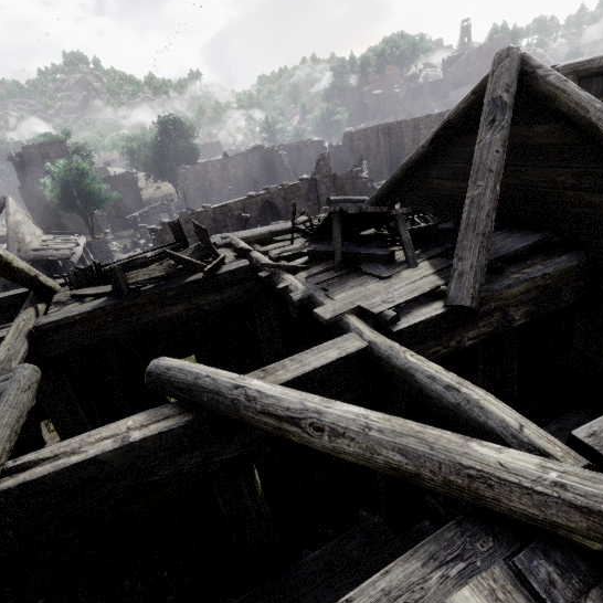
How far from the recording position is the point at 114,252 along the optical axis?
89.3 ft

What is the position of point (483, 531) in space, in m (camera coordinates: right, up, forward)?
(1.20, -1.52, 2.45)

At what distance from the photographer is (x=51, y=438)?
33.2ft

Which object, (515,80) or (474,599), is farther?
(515,80)

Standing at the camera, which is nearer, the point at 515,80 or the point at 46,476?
the point at 46,476

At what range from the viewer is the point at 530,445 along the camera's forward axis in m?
2.94

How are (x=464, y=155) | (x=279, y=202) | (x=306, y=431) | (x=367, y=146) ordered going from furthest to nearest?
1. (x=367, y=146)
2. (x=279, y=202)
3. (x=464, y=155)
4. (x=306, y=431)

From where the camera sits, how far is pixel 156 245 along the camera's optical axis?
65.5 ft

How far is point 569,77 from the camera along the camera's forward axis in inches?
378

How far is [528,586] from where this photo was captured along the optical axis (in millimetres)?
2180

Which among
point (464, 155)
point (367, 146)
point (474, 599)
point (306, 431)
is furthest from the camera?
point (367, 146)

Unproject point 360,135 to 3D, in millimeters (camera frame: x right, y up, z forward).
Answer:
(6690, 19126, 40728)

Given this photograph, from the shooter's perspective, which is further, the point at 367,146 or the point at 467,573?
the point at 367,146

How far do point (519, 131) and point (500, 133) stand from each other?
1458mm

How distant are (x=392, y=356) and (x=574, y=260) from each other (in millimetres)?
4008

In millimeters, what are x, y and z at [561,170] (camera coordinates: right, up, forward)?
(4386, 2222, 6215)

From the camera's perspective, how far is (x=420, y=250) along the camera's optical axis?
656 centimetres

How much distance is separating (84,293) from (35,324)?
104cm

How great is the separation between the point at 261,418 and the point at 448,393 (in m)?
1.84

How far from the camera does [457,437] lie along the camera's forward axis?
267cm

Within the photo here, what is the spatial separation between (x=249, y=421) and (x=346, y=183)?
97.5 ft

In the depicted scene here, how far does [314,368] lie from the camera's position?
4.28m

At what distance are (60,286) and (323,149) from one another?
42444 mm
